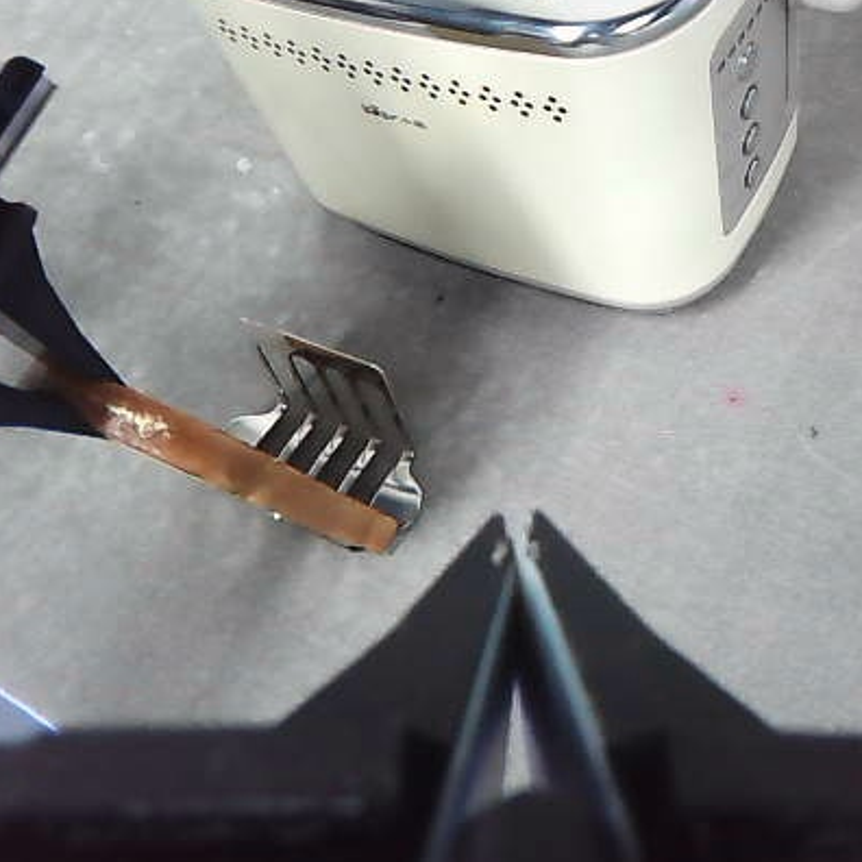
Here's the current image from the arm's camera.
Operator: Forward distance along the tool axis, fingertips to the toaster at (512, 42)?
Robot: 9.4 in
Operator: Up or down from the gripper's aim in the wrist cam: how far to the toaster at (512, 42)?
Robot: Up: 1.9 in
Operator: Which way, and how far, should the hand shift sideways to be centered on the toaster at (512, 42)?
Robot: Left: 0.1 in
